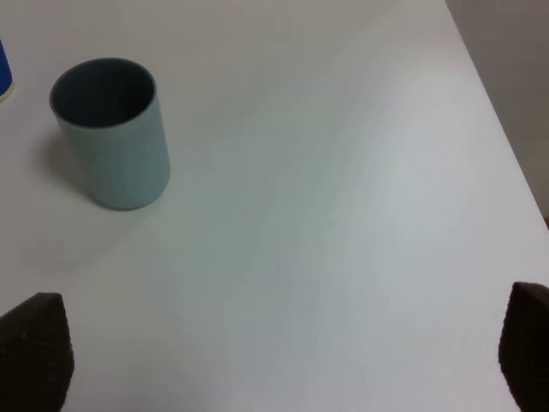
### Find the true width of the teal tumbler. Tell me briefly.
Something like 6.1cm.

### Length of the teal tumbler? Tell me briefly.
Probably 11.0cm.

### What's the camera depth reading for the teal tumbler? Tell me briefly.
31.1cm from the camera.

